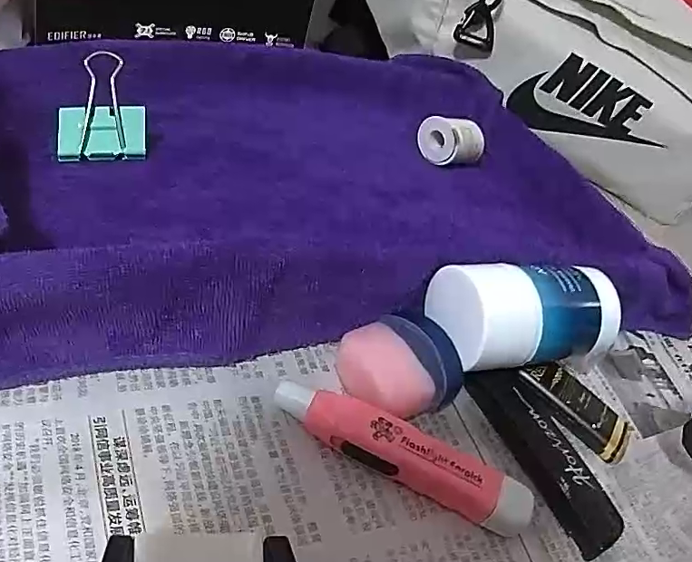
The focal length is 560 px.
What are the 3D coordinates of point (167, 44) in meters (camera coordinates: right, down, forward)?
(-0.094, -0.144, 0.298)

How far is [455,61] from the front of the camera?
0.399 meters

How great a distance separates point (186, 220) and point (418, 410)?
118mm

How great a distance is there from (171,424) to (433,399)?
8.3 centimetres

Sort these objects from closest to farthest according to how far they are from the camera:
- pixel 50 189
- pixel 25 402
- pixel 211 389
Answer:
pixel 25 402, pixel 211 389, pixel 50 189

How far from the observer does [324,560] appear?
13.4cm

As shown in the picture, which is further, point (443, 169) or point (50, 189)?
point (443, 169)

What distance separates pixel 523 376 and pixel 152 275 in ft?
0.456

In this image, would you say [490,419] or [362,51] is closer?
[490,419]

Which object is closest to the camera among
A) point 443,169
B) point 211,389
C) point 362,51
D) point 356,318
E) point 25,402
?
point 25,402

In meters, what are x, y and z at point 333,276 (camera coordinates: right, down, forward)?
(-0.004, -0.001, 0.177)

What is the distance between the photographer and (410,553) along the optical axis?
144 mm

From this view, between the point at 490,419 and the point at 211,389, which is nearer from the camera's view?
the point at 211,389

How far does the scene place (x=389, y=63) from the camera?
371 millimetres

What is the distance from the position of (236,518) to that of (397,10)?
421 millimetres

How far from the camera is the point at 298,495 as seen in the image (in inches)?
5.80

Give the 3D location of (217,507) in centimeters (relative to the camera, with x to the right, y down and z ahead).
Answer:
(-3.3, 6.0, 13.7)

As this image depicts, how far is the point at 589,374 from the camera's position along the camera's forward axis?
24.0cm

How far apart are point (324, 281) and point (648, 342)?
0.209 m

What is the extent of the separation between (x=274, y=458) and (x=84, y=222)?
0.122 metres

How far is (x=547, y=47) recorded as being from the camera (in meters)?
0.387

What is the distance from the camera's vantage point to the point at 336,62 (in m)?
0.350

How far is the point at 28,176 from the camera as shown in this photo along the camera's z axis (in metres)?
0.216
